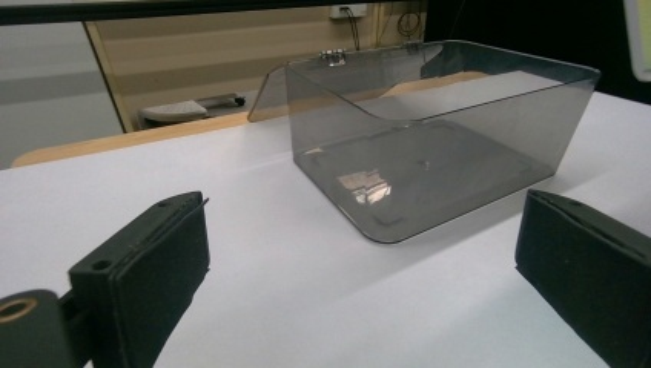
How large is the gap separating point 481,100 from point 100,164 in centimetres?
42.5

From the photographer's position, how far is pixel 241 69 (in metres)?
1.405

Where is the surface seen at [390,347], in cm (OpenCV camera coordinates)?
(3.5, 8.8, 17.9)

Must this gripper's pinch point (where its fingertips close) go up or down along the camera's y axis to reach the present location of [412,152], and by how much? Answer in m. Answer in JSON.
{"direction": "up", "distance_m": 0.027}

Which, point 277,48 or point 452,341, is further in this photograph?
point 277,48

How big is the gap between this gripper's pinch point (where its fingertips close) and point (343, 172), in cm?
14.1

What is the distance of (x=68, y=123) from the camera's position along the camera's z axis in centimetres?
115.9

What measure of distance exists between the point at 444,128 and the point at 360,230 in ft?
0.324

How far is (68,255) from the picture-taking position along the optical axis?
0.776ft

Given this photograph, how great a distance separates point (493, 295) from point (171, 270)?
0.653 ft

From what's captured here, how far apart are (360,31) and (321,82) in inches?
53.55

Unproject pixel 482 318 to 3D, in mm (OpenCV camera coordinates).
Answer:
(91, 78, 193)

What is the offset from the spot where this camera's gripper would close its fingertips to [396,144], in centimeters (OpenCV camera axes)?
(3.2, -3.0, 8.2)

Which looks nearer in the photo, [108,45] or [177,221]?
[177,221]

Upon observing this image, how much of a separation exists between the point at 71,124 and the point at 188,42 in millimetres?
507

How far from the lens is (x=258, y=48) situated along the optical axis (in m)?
1.395

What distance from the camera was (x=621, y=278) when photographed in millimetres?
65

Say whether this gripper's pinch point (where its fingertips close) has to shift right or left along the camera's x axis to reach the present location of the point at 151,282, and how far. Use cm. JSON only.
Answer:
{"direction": "left", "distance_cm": 4.4}

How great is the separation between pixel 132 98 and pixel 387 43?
1.160 m

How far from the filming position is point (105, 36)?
3.677 feet

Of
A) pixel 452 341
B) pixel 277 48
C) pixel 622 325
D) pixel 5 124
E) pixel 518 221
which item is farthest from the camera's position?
pixel 277 48

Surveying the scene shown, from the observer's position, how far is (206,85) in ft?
4.489

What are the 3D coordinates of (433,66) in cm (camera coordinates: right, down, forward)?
(12.9, -14.0, 39.7)

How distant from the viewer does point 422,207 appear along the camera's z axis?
237 millimetres

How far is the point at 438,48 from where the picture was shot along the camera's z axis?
38.7 cm

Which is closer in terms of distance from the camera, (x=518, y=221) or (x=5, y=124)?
(x=518, y=221)

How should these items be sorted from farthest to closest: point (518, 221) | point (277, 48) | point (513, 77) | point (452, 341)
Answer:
point (277, 48)
point (513, 77)
point (518, 221)
point (452, 341)
